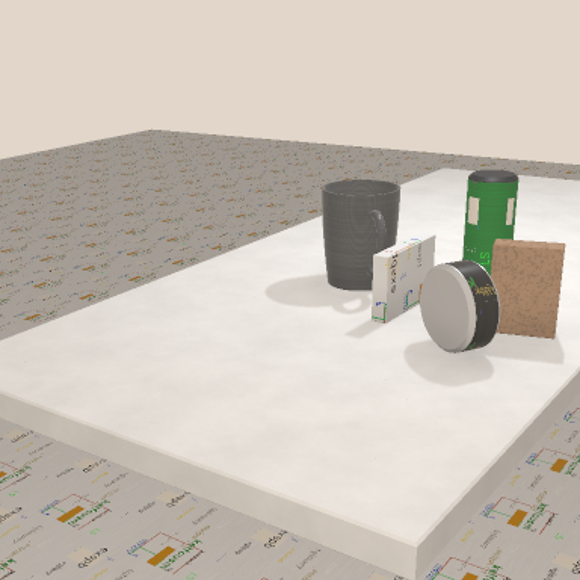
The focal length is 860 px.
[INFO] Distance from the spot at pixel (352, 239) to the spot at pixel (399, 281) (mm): 96 millimetres
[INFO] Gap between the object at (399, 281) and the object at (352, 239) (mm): 18 millimetres
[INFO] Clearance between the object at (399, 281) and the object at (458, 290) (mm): 45 millimetres
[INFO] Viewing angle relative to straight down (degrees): 72°
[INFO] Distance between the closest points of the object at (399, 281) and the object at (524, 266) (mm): 88 millimetres
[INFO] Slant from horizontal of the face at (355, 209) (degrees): 89°
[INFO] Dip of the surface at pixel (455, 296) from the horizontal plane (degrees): 90°
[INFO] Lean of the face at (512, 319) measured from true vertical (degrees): 0°
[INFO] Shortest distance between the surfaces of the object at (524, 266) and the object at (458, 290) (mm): 34 millimetres
